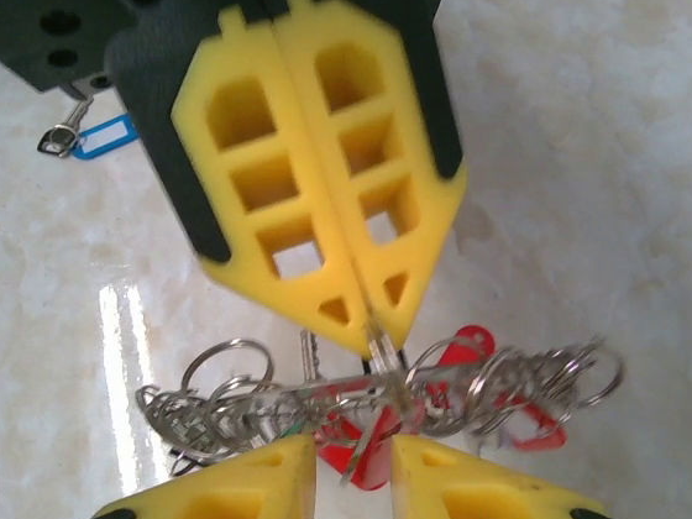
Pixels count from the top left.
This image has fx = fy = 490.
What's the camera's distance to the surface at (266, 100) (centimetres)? I'd estimate 8.2 cm.
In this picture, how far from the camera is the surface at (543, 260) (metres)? 0.276 m from the camera.
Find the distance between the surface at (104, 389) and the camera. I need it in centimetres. 25.4 cm or so.
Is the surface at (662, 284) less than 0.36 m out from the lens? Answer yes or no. Yes.
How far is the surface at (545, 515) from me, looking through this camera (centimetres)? It's 6.1 cm away.
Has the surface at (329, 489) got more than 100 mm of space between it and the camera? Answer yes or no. Yes.
